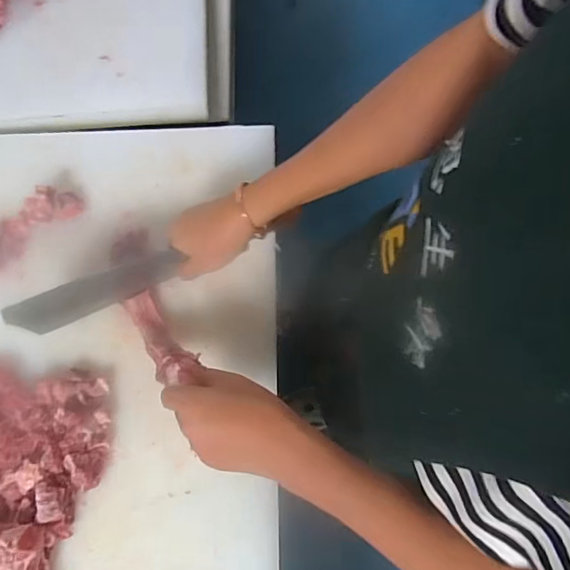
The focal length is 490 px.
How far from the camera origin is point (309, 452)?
421 mm

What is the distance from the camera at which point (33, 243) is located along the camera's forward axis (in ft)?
1.984

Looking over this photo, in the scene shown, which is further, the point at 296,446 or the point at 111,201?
the point at 111,201

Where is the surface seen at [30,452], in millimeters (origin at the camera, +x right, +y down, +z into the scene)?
(-291, 191, 514)

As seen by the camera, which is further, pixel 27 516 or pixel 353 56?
pixel 353 56

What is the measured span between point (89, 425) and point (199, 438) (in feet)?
0.588

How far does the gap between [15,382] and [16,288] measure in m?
0.125

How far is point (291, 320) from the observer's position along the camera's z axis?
1.090m

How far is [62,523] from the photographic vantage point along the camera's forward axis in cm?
50.4

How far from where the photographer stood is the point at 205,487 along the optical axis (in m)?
0.550

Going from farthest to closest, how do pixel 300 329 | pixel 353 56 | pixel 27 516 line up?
pixel 353 56 > pixel 300 329 > pixel 27 516

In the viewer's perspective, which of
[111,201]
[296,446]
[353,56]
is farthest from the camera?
[353,56]

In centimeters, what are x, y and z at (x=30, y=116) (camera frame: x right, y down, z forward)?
(-38.4, -25.4, 66.9)

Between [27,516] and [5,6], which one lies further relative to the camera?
[5,6]

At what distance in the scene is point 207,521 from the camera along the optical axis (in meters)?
0.542

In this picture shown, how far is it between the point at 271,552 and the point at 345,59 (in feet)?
6.304

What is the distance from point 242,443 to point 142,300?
24.7cm

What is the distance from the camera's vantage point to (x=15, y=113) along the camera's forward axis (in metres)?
0.665

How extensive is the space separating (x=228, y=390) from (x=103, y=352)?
0.221 meters

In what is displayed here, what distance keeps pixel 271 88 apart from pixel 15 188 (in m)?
1.497

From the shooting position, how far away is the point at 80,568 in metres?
0.515

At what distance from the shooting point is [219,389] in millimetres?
450

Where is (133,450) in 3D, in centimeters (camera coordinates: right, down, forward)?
(-18.2, 19.5, 55.4)
